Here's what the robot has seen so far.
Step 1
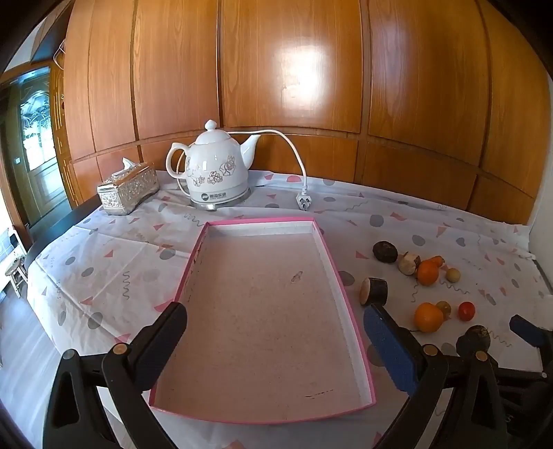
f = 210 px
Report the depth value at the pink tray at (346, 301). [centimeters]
20.9

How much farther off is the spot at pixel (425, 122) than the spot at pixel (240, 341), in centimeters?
16.6

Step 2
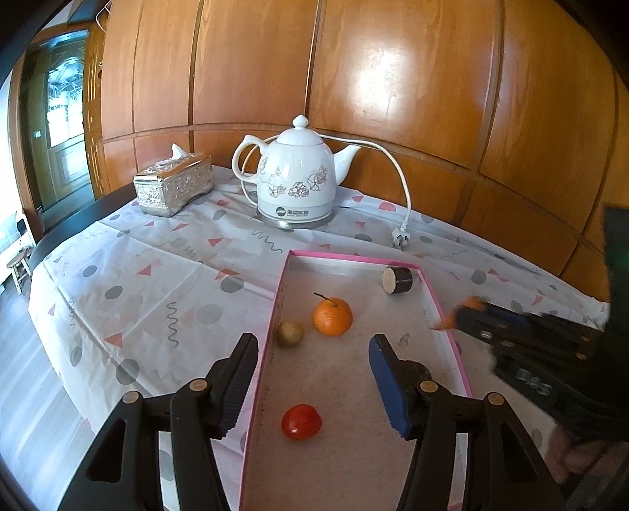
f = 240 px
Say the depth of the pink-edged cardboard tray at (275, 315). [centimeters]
23.4

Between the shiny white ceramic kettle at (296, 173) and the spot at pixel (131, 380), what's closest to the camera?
spot at pixel (131, 380)

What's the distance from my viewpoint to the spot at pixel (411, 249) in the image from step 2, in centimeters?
40.6

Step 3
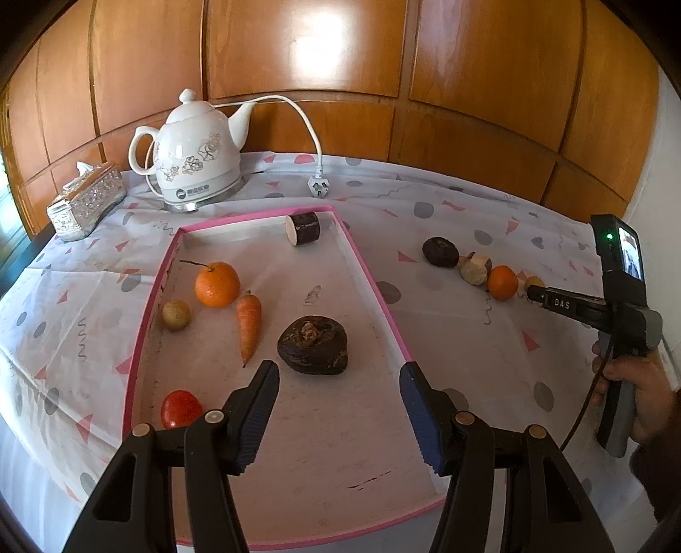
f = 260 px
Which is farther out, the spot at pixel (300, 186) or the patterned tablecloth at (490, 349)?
spot at pixel (300, 186)

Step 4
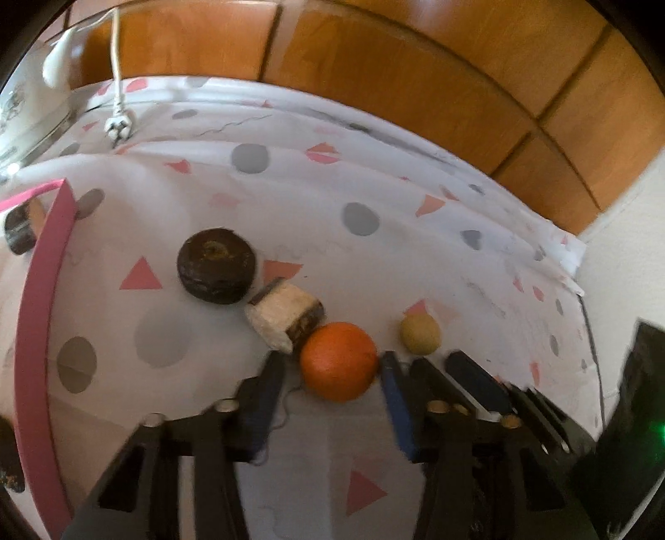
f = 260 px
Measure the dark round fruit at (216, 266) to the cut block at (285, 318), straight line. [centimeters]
4.4

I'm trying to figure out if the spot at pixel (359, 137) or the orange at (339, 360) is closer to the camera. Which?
orange at (339, 360)

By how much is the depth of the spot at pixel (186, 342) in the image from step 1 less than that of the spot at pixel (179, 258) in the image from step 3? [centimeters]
5.0

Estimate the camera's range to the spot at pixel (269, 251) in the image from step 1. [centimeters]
32.3

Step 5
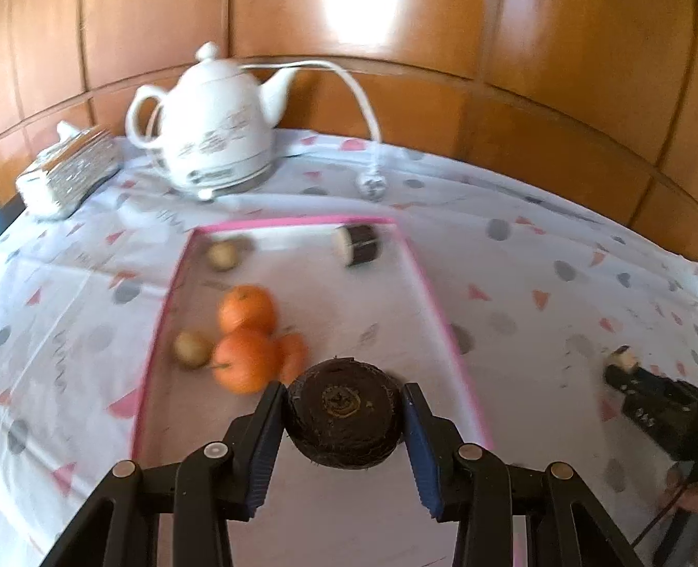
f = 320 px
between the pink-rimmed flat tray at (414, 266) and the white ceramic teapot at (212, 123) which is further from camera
white ceramic teapot

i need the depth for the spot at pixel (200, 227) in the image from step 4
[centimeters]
14.1

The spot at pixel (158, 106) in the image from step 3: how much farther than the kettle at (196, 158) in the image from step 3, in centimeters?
5.9

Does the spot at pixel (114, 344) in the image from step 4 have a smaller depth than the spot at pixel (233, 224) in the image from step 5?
Yes.

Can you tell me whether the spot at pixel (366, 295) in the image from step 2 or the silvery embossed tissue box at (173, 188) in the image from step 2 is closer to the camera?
spot at pixel (366, 295) in the image from step 2

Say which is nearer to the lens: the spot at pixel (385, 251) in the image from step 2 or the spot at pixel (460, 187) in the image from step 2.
spot at pixel (385, 251) in the image from step 2

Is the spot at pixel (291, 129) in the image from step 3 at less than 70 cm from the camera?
Yes.

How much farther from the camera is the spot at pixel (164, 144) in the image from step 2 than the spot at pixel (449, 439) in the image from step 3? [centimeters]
55.6

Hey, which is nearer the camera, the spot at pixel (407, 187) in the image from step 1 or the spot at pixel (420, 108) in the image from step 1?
spot at pixel (420, 108) in the image from step 1

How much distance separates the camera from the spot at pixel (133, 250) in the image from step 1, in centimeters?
33.8

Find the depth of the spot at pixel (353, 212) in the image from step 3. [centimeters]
32.8

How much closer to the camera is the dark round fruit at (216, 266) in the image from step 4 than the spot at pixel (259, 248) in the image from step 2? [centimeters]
23.8

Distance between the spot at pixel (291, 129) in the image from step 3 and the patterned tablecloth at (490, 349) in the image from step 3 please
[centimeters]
47.8

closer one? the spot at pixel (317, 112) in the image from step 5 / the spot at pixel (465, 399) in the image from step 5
spot at pixel (465, 399) in the image from step 5

